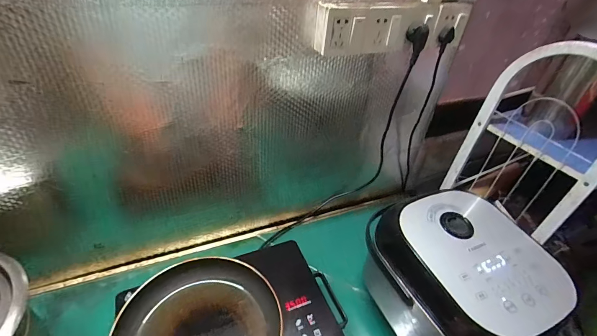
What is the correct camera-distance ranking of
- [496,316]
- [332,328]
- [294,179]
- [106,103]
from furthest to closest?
[294,179] → [332,328] → [106,103] → [496,316]

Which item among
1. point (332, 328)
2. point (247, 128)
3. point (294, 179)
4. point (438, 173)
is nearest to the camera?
point (332, 328)

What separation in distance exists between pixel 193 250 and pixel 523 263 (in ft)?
2.421

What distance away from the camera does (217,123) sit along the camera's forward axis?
0.653 metres

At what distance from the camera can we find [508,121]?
2.661 ft

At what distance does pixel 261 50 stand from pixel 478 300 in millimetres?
571

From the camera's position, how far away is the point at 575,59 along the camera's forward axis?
745mm

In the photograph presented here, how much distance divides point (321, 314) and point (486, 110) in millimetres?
662

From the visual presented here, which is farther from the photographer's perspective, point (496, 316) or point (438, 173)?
point (438, 173)

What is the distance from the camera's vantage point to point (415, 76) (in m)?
0.792

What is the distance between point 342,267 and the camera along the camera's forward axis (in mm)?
833

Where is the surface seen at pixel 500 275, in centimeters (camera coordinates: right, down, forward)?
(34.7, 18.4, 54.4)

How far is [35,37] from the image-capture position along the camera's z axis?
453 millimetres

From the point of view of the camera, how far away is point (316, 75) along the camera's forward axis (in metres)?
0.681

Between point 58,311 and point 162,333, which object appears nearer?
point 162,333

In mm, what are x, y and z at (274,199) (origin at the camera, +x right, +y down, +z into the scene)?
(-64, 86, 867)

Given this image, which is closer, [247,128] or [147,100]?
[147,100]

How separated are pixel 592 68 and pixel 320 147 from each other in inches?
26.10

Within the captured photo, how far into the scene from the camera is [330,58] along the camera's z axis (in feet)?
2.186

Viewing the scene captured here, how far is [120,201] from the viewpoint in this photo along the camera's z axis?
0.691 m

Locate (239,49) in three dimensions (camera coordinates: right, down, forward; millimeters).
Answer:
(-108, -217, 581)

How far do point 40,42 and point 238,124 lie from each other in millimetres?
338

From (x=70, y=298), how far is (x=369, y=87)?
825 millimetres
